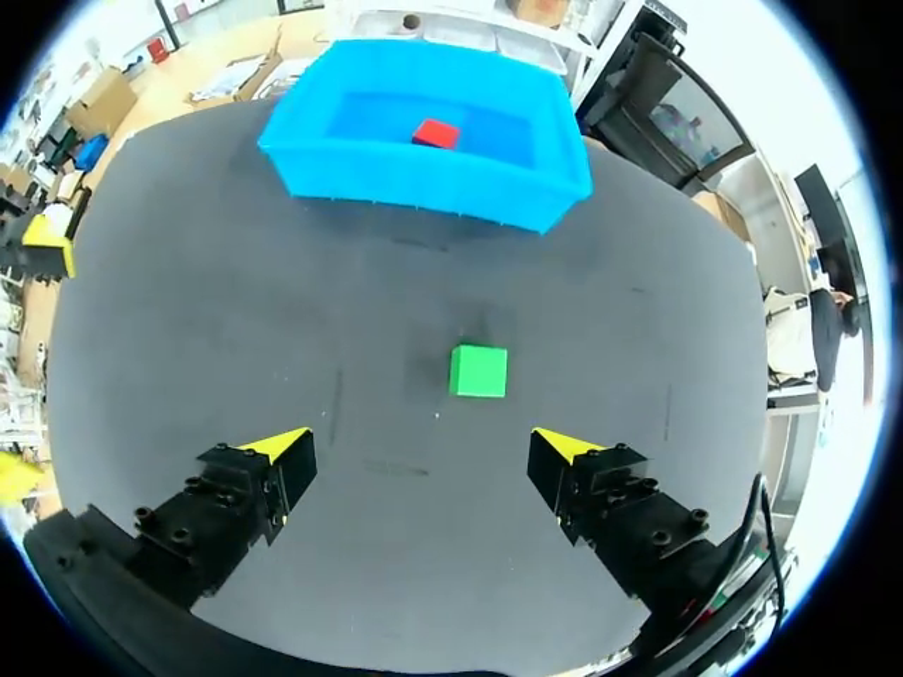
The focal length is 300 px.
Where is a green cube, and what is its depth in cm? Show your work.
Position in the image: (480, 373)
Endpoints: (476, 397), (479, 345)
Size in the image = sqrt((479 - 476)^2 + (397 - 345)^2) = 52 px
True size ≈ 3.0 cm
Distance = focal length * true size / size in the image = 300 * 3.0 / 52 = 17.3 cm
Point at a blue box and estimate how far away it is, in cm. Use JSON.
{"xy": [423, 182], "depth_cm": 18.3}
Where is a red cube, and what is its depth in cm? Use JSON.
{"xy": [435, 134], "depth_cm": 19.5}
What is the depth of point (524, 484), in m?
0.186
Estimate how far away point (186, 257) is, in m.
0.184
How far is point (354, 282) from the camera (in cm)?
19.9
